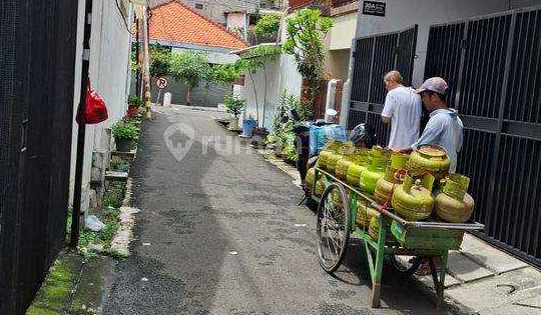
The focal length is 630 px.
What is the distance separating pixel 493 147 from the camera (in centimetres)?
707

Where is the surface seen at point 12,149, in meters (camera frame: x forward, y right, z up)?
(3.30, -1.35, 0.04)

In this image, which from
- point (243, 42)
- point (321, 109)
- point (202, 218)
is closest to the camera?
point (202, 218)

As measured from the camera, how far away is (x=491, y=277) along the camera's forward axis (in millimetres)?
6181

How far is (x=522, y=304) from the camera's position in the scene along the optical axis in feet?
18.2

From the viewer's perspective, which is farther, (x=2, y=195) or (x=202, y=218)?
(x=202, y=218)

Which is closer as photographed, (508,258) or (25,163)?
(25,163)

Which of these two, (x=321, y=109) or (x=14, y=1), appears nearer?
(x=14, y=1)

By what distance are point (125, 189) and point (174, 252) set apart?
3529 mm

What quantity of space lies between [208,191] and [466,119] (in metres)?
4.46

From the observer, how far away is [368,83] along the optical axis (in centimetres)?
1082

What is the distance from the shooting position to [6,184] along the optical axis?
10.5 ft

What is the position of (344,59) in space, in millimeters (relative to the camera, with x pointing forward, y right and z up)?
(15776, 1833, 2445)

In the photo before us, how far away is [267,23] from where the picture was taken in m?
26.3

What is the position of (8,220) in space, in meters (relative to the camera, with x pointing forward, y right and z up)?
(3.34, -1.39, -0.33)

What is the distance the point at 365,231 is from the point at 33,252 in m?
2.77

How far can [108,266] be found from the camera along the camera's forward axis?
600 centimetres

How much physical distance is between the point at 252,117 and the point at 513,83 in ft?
51.1

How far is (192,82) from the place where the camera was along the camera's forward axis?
41216 mm

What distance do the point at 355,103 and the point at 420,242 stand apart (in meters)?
6.52

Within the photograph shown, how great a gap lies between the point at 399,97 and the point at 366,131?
3.79 feet

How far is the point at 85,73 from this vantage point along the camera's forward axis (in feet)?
19.4

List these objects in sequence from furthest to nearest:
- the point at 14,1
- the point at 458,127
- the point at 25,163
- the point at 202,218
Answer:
the point at 202,218, the point at 458,127, the point at 25,163, the point at 14,1
